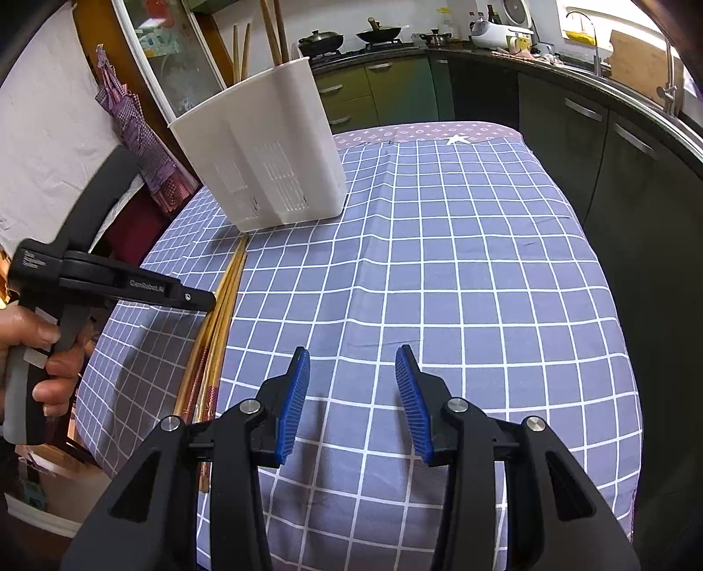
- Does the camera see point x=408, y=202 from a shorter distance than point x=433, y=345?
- no
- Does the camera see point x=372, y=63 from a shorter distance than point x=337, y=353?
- no
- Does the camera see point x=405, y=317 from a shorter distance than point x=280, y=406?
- no
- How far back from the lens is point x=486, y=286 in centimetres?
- 17.1cm
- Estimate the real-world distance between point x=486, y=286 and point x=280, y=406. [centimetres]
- 15.4cm
